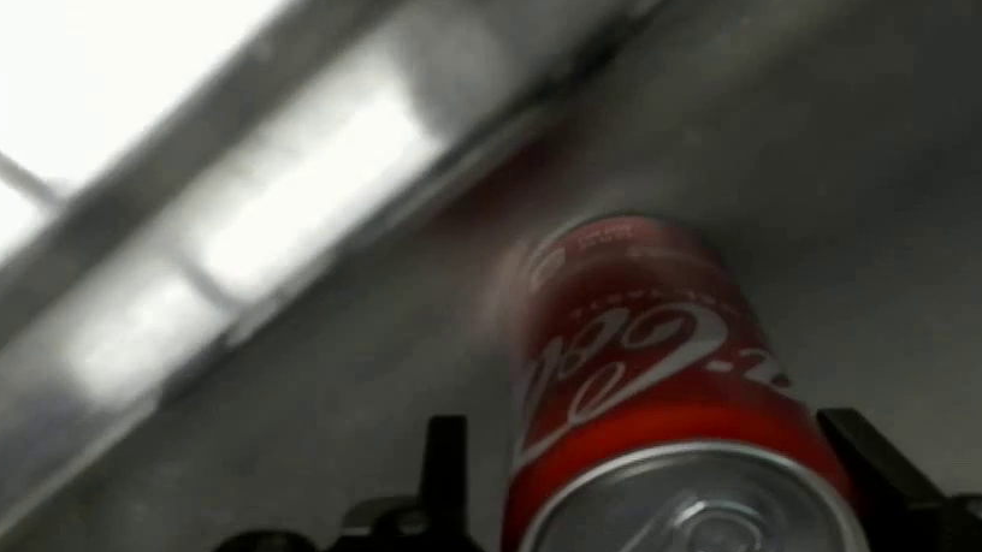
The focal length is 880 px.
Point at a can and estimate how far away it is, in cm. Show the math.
Location: (652, 360)
Endpoints: (521, 435), (822, 435)
Apparent size = 822 − 521 = 301 px
True size ≈ 4.7 cm
Distance from the camera = focal length × true size ÷ apparent size = 880 × 4.7 ÷ 301 = 13.7 cm
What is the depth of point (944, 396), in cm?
23.7
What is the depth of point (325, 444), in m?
0.25
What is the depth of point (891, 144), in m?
0.21
